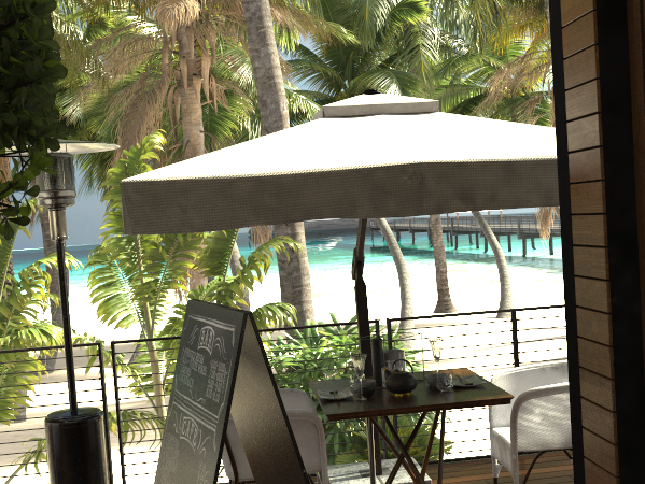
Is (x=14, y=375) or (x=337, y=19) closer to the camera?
(x=14, y=375)

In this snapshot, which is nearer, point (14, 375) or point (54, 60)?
point (54, 60)

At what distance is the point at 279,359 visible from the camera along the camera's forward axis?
11.1 meters

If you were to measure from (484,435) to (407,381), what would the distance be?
10934 millimetres

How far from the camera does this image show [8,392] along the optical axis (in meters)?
10.5

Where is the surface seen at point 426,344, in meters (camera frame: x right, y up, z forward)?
(2.93, -2.89, 26.59)

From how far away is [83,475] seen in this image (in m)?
5.06

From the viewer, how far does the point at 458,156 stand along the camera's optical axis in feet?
12.9

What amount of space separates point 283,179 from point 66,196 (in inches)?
69.3

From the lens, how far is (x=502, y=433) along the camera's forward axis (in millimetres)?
5064

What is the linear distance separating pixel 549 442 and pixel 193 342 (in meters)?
2.15

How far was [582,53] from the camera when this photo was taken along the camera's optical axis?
11.2 feet

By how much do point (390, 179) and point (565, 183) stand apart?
2.27ft

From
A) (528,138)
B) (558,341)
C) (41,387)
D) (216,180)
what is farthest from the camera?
(558,341)

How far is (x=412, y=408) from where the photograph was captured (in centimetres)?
454

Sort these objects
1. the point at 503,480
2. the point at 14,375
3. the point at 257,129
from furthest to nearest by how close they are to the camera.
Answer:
1. the point at 257,129
2. the point at 14,375
3. the point at 503,480

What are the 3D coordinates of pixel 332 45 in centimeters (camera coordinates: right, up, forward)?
(35, 672, 3295)

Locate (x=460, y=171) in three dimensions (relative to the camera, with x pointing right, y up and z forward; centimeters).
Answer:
(56, 29, 387)

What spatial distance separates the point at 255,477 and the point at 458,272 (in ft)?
187

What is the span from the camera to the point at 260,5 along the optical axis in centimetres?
1212

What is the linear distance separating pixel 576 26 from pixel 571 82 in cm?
21

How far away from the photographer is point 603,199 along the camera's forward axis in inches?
130

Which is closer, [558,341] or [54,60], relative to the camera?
[54,60]
